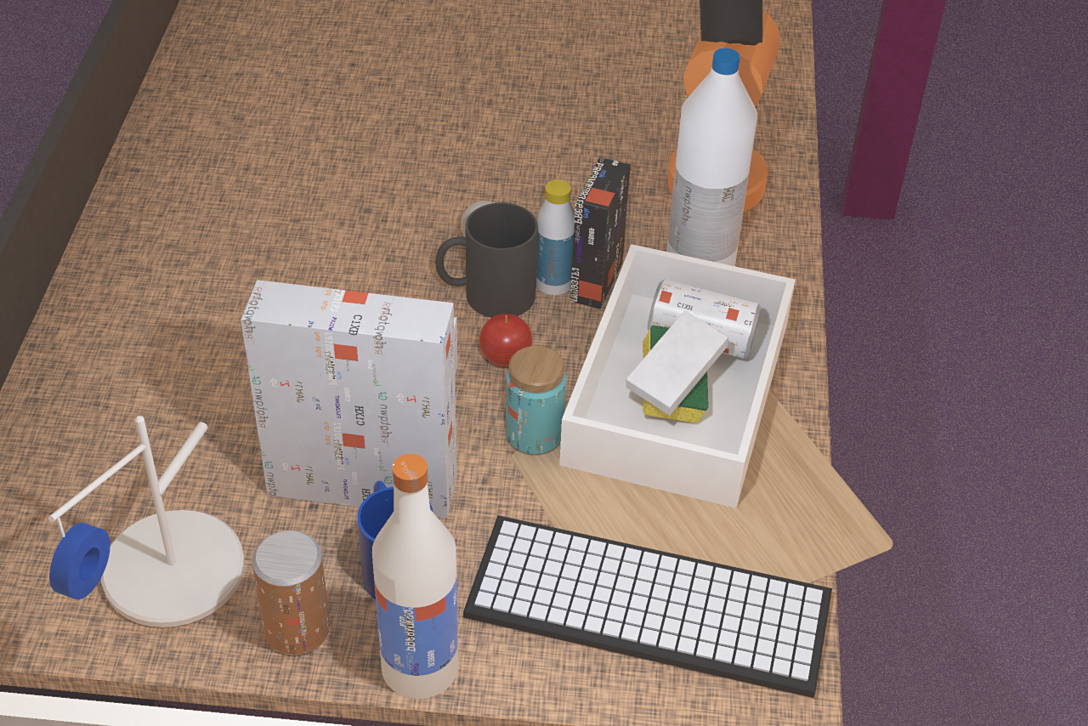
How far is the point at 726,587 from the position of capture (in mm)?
1642

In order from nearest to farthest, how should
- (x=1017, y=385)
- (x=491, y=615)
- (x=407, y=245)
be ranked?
(x=491, y=615) < (x=407, y=245) < (x=1017, y=385)

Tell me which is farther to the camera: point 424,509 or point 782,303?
point 782,303

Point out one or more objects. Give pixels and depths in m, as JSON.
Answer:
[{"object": "keyboard", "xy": [652, 605], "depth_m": 1.623}]

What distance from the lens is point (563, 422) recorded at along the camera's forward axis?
5.653 ft

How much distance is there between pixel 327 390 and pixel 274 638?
0.250 meters

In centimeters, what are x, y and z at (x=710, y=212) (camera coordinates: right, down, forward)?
(19.7, -17.8, 190.2)

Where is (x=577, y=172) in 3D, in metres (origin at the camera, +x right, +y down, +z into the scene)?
(0.045, -0.255, 2.137)

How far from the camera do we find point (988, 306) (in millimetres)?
3302

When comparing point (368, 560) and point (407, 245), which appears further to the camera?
point (407, 245)

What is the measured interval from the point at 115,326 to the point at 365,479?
424 millimetres

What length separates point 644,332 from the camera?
6.301 feet

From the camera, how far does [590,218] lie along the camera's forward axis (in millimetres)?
1856

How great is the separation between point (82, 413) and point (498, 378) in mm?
473

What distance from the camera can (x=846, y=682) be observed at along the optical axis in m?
2.652

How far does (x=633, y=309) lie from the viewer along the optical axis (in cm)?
194.8

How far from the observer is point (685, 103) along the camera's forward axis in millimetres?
1850

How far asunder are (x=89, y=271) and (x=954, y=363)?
6.017 feet
